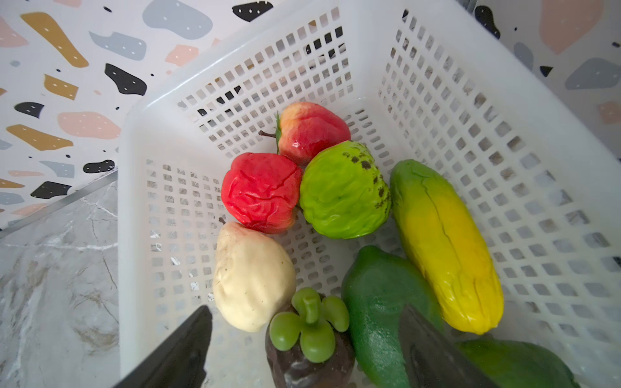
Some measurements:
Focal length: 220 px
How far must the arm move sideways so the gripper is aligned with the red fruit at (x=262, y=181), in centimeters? 3.4 cm left
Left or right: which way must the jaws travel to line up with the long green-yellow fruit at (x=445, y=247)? right
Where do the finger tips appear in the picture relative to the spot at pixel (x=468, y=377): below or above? above
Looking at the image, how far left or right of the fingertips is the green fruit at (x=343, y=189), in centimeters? 2.9 cm right
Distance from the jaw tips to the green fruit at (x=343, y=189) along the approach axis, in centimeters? 7.8 cm
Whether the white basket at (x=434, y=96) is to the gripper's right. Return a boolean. true
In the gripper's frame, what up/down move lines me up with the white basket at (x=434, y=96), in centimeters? 7.5 cm up
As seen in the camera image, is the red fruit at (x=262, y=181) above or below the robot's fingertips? above
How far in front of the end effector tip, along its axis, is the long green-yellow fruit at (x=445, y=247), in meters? 0.049 m
